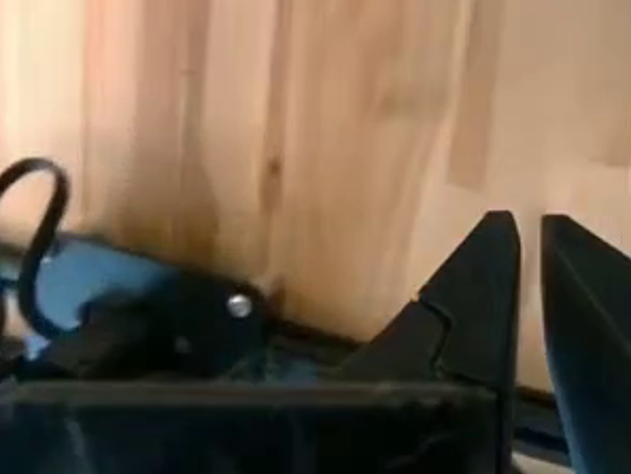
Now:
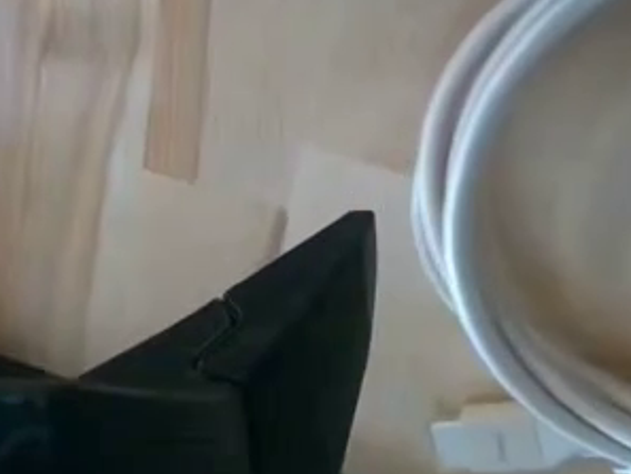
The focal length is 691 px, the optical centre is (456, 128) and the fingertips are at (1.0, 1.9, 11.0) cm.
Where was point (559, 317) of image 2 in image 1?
out of view
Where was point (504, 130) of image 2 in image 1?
out of view
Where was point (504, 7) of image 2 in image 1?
out of view
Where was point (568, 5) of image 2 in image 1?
out of view
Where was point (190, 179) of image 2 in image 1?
[478, 188]
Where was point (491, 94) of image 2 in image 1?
out of view
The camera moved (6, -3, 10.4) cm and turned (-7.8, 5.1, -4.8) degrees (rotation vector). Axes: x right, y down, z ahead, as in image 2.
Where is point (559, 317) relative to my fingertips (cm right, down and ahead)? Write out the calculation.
In image 1: out of view, so can't triangulate
Depth by eye ≈ 19.0 cm
Right of the camera = (x - centre x) · depth / focal length = (559 - 456) · 19.0 / 691 = 2.8 cm
Down from the camera = (y - centre y) · depth / focal length = (317 - 128) · 19.0 / 691 = 5.2 cm
Offset = (right, down, depth) - fingertips = (2.8, 5.2, 19.0) - (1.0, 1.9, 11.0) = (1.8, 3.3, 8.0) cm
Between the fingers? no
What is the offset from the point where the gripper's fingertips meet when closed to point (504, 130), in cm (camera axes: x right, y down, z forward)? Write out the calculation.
In image 1: out of view, so can't triangulate
Depth by eye ≈ 17.3 cm
Right of the camera = (x - centre x) · depth / focal length = (504 - 456) · 17.3 / 691 = 1.2 cm
Down from the camera = (y - centre y) · depth / focal length = (130 - 128) · 17.3 / 691 = 0.1 cm
Offset = (right, down, depth) - fingertips = (1.2, 0.1, 17.3) - (1.0, 1.9, 11.0) = (0.2, -1.8, 6.3) cm
Between the fingers? no
